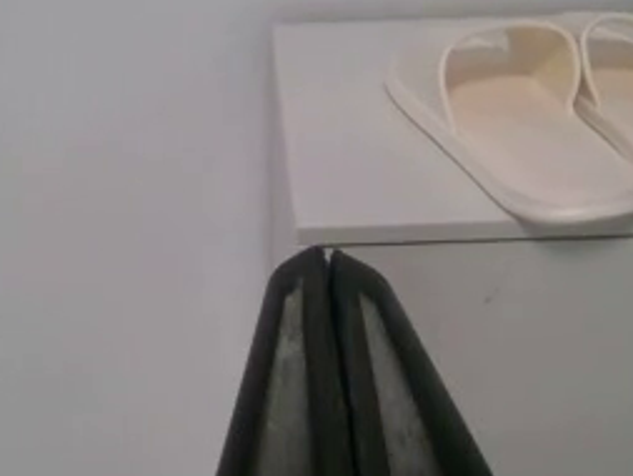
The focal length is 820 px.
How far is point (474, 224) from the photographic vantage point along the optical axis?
1.053 ft

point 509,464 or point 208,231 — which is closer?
point 509,464

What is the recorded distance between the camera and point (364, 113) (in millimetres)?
400

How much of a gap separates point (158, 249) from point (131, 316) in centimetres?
6.7

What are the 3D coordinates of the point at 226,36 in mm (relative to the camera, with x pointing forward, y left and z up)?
(524, 56, 125)

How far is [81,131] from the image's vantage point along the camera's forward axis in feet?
1.79

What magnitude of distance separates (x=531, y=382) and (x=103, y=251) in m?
0.34

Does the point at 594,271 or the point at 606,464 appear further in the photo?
the point at 606,464

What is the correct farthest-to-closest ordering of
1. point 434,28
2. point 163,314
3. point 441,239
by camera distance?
point 163,314 > point 434,28 > point 441,239

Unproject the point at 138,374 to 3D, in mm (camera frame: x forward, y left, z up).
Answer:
(660, 145, -111)

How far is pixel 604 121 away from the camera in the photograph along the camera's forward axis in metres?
0.37

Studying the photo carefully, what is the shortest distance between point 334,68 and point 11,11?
0.21 m

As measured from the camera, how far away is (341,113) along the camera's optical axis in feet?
1.31

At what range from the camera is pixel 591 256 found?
1.102 feet

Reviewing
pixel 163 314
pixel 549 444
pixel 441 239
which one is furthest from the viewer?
pixel 163 314

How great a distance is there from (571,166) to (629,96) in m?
0.07

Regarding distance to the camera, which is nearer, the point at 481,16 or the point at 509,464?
the point at 509,464

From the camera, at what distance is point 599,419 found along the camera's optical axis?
392mm

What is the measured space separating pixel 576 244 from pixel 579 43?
100 mm

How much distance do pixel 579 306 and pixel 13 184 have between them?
1.268ft

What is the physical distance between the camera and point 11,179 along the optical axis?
55.8 cm

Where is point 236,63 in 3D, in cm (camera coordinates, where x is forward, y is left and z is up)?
(53.3, 5.1, 11.0)

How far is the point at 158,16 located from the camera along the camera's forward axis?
0.51 meters
